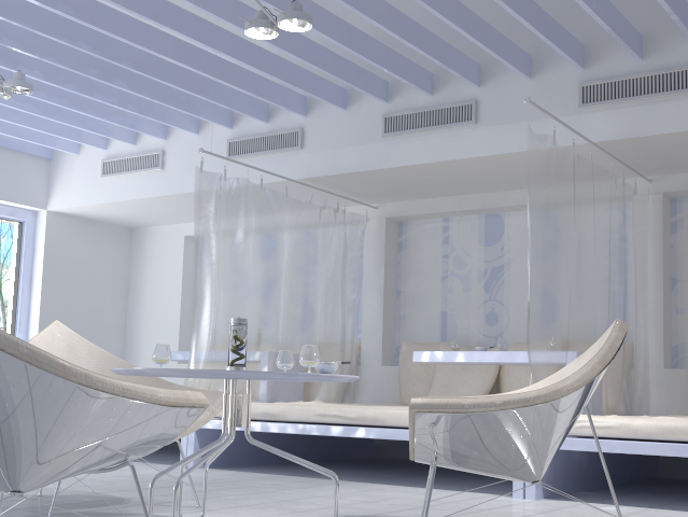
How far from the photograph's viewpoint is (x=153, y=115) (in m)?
7.14

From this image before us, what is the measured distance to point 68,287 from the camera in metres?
8.62

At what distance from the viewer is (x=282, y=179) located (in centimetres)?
699

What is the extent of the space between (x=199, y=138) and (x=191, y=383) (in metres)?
2.36

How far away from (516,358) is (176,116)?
3.36 metres

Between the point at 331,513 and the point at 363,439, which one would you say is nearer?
the point at 331,513

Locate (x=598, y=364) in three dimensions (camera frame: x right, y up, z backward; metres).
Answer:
(0.81, -0.34, -3.00)

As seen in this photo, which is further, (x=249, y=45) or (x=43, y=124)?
(x=43, y=124)

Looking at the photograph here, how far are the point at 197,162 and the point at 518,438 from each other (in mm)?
5064

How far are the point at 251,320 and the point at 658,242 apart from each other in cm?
277

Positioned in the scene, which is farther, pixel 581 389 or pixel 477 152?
pixel 477 152

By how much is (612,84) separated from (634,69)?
0.19 meters

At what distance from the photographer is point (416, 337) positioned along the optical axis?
7.55 meters

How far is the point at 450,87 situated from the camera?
6.27m

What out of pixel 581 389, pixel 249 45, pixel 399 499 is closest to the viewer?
pixel 581 389

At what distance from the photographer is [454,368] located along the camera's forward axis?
271 inches

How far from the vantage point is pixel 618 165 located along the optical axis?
20.2 ft

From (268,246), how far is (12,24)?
2103mm

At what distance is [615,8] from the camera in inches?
204

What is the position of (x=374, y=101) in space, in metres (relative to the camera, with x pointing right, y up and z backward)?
(0.21, 1.08, -6.61)

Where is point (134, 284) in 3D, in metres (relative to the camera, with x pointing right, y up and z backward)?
(-2.00, -0.25, -9.17)

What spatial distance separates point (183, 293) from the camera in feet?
29.0

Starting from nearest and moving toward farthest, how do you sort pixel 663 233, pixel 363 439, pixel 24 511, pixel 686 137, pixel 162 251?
pixel 24 511, pixel 686 137, pixel 663 233, pixel 363 439, pixel 162 251
